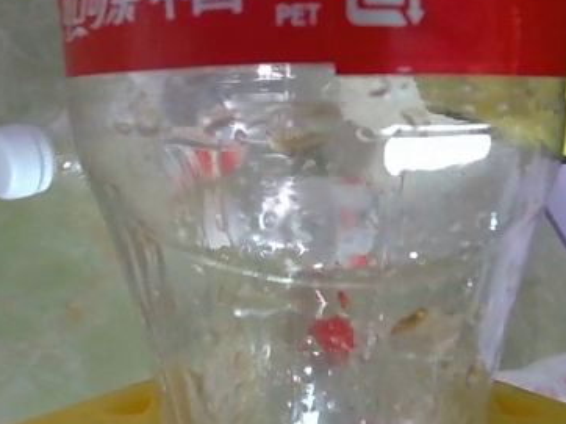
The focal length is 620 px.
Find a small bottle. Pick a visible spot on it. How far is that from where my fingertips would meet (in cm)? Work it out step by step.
Where the fingertips would meet: pixel (322, 368), depth: about 9.5 cm
Small bottle: pixel (22, 157), depth: about 25.7 cm
Forward = object depth - fingertip depth = 25.7 - 9.5 = 16.2 cm
Right of the fingertips: about -12.4 cm
Down from the fingertips: about -3.8 cm
Total distance = sqrt(forward^2 + right^2 + down^2) = sqrt(16.2^2 + (-12.4)^2 + (-3.8)^2) = 20.8 cm
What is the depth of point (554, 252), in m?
0.660
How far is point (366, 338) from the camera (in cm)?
6.0
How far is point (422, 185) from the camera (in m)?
0.061
